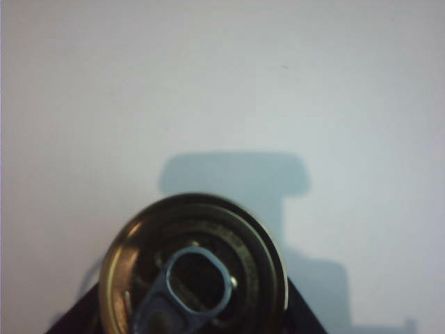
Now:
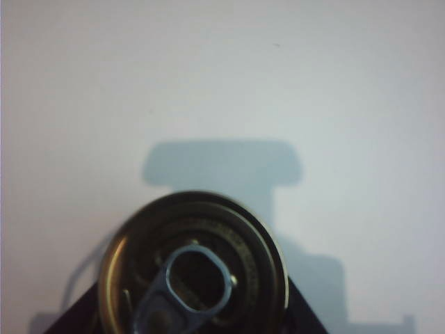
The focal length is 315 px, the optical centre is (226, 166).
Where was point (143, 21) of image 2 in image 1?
[172, 62]
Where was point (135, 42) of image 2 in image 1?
[164, 80]
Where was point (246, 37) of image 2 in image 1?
[265, 77]
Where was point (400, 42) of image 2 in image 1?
[408, 82]
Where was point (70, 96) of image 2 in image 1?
[105, 128]
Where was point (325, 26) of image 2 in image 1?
[338, 67]
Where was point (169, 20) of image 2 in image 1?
[195, 61]
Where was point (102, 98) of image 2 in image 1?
[134, 131]
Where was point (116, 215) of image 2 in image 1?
hidden
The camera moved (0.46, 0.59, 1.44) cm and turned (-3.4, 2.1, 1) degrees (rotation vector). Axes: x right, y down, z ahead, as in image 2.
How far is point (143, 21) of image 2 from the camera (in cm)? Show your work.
In image 1: (172, 62)
Lens distortion: small
Corrected for the turn = (172, 62) rotated by (3.4, -2.1, -1) degrees = (157, 41)
Shift in y = 41 - 21 = 20 px
Pixels from centre = 41 - 166 = -125 px
Depth = (focal length × move down - pixels from centre × move ahead) / shift = (315 × 0.59 - (-125) × 1.44) / 20 = (185.85 - (-180)) / 20 = 365.85 / 20 = 18.3 cm
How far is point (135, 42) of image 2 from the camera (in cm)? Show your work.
In image 1: (164, 80)
Lens distortion: small
Corrected for the turn = (164, 80) rotated by (3.4, -2.1, -1) degrees = (149, 60)
Shift in y = 60 - 42 = 18 px
Pixels from centre = 60 - 166 = -106 px
Depth = (focal length × move down - pixels from centre × move ahead) / shift = (315 × 0.59 - (-106) × 1.44) / 18 = (185.85 - (-152.64)) / 18 = 338.49 / 18 = 18.8 cm
